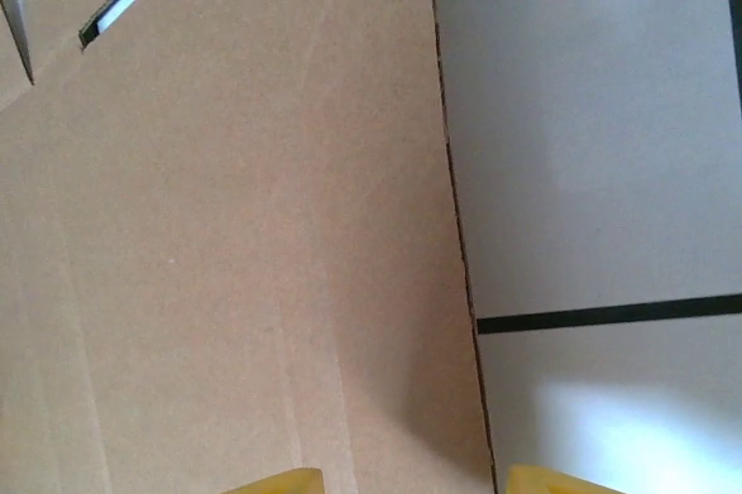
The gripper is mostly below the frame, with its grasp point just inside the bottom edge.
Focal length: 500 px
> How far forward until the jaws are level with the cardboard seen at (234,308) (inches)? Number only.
3
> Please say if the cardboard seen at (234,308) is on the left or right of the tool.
left
